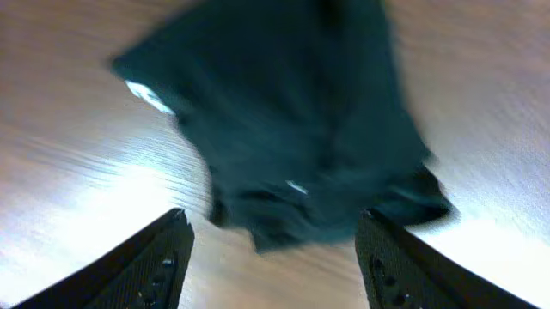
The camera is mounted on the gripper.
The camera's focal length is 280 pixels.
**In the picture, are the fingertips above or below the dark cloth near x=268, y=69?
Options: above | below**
below

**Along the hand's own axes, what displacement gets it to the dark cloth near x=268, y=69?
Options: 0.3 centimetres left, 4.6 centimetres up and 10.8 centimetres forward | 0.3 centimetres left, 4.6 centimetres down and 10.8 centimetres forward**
0.3 centimetres left, 4.6 centimetres up and 10.8 centimetres forward

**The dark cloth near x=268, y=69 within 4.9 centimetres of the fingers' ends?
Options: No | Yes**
No

